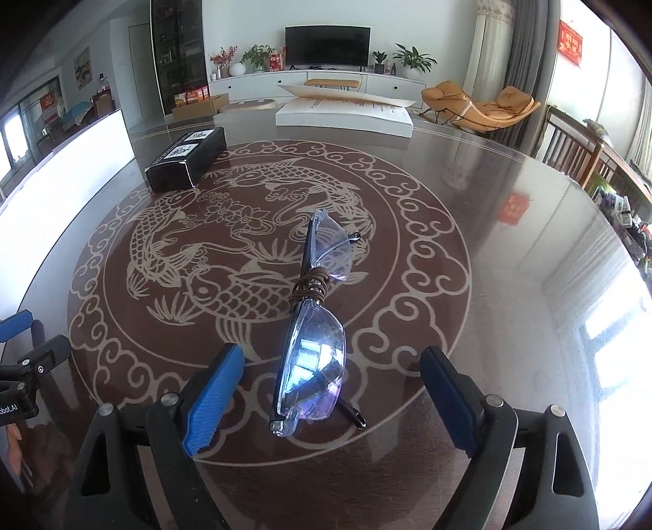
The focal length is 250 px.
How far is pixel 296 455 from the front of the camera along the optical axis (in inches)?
3.62

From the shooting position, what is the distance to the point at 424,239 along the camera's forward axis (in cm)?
17.8

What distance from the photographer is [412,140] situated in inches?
12.25

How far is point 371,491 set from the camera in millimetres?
81

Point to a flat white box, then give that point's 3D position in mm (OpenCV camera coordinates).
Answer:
(344,112), at (21, -244, 307)

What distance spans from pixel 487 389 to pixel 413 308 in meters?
0.066

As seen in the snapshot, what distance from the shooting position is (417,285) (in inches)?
5.96

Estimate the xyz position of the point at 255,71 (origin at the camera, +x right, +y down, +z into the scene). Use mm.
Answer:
(-838, -2335, 2007)

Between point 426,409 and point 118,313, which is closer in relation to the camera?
point 426,409

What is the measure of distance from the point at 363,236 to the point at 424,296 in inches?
2.42

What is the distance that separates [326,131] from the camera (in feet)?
1.025

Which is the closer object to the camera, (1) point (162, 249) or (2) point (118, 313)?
(2) point (118, 313)

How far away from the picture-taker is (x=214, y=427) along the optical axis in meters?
0.073

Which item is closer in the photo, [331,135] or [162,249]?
[162,249]

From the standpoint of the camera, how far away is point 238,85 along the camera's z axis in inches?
81.30

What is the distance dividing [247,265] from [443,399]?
13.5cm

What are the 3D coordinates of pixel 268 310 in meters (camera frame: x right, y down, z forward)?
(-0.034, 0.017, 0.138)

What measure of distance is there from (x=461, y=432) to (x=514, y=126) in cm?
260.8
